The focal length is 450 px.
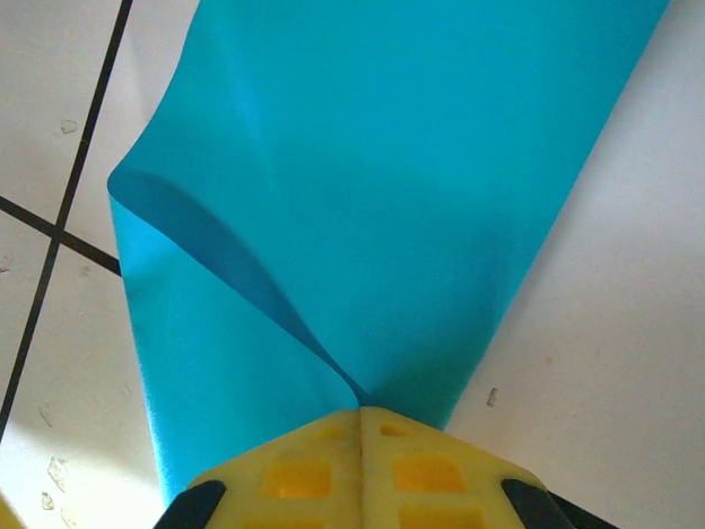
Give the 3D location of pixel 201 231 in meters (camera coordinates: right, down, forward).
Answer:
(-0.036, -0.008, 0.107)

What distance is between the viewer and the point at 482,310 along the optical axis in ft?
0.280

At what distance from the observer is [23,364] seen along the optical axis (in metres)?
0.133

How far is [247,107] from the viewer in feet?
0.343

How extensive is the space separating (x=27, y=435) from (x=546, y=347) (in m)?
0.147

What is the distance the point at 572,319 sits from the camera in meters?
0.082

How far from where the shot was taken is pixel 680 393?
0.248 feet

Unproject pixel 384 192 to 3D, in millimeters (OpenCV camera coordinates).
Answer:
(7, -15, 92)

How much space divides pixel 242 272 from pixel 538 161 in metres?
0.066

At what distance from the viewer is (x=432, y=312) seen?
0.088 metres

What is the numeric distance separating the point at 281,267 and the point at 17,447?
10.7 cm

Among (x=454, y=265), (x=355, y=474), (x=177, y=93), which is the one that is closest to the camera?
(x=355, y=474)

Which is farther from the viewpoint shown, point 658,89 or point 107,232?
point 107,232

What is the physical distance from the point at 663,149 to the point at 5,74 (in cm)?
17.7

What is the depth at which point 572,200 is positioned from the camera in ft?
0.269

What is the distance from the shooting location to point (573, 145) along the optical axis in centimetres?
8.1

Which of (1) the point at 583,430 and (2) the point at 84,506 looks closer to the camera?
(1) the point at 583,430
